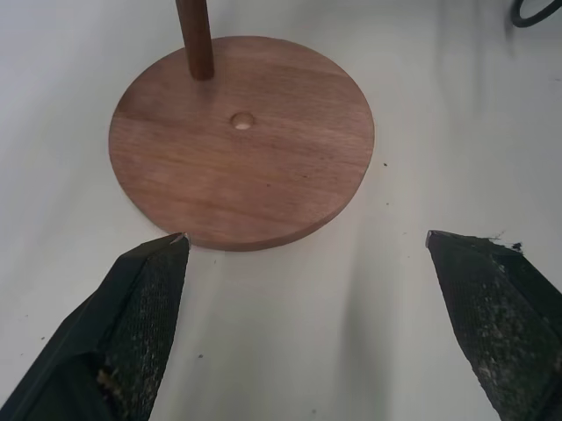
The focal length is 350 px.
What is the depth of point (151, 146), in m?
0.175
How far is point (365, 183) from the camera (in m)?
0.182
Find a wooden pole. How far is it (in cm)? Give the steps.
Location: (204, 69)
Endpoints: (185, 41), (210, 36)
Apparent span = sqrt((210 - 185)**2 + (41 - 36)**2) = 25 px
Physical span ~ 1.3 cm
Depth = focal length * physical span / apparent span = 350 * 1.3 / 25 = 18.2 cm
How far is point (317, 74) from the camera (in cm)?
20.0
